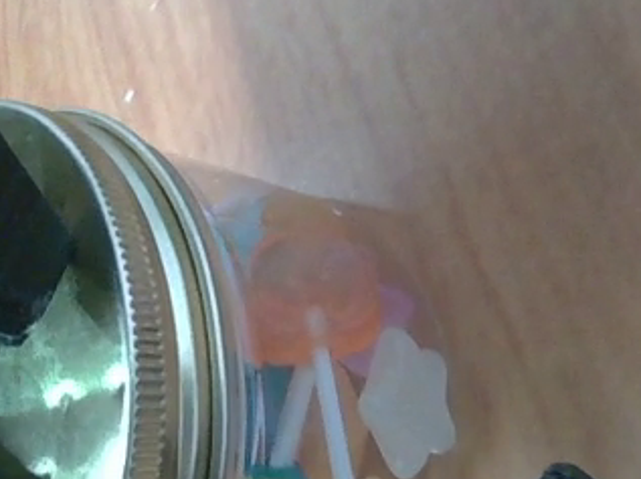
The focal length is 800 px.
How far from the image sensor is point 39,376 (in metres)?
0.087

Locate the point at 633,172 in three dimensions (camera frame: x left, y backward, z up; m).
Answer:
(-0.044, -0.118, 0.010)

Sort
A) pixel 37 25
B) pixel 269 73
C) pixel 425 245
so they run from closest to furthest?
pixel 425 245 → pixel 269 73 → pixel 37 25

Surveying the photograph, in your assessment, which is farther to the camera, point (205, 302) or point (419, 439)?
point (419, 439)

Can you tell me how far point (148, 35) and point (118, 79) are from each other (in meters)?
0.014

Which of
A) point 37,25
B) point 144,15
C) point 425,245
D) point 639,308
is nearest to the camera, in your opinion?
point 639,308

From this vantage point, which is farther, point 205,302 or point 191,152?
point 191,152

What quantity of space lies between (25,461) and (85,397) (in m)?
0.012

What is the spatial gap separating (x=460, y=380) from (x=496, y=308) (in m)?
0.013

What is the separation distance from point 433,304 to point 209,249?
0.178ft

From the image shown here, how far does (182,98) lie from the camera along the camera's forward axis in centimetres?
17.7

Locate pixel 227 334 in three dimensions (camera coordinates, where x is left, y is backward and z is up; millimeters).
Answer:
(10, -88, -11)

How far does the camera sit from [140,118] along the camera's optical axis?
0.606 ft

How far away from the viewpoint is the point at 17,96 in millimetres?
219

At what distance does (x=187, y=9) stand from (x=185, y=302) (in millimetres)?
113

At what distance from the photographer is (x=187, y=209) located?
0.303ft

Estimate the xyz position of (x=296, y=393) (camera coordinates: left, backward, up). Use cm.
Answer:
(0.3, -9.8, -1.9)

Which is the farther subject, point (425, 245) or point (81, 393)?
point (425, 245)

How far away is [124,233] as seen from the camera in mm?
84

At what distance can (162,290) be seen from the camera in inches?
3.29

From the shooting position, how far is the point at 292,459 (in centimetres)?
9.7

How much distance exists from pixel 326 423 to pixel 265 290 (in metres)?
0.019

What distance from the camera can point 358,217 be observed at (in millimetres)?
145
